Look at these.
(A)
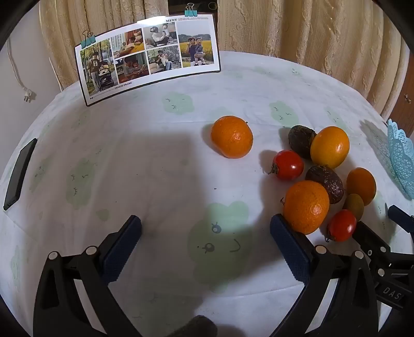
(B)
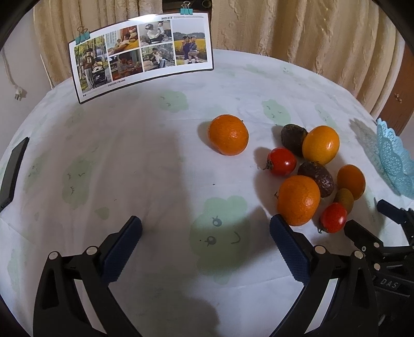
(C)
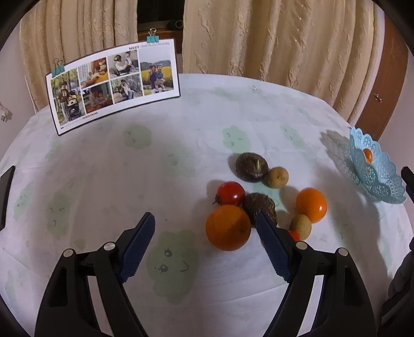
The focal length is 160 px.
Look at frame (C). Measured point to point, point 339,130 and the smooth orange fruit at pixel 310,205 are 0.378 metres apart.
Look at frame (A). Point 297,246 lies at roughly 0.067 metres from the camera.
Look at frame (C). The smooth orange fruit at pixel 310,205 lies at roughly 0.137 metres from the camera.
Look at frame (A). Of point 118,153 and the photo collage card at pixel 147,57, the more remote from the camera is the photo collage card at pixel 147,57.
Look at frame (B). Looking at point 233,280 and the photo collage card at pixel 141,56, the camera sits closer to point 233,280.
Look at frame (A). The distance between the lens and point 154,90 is 0.245 metres.
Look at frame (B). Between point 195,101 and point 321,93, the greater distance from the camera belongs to point 321,93.
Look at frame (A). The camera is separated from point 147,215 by 0.116 metres.
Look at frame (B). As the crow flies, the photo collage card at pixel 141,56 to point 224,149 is 0.258 metres.
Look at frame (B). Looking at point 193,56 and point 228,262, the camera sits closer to point 228,262.
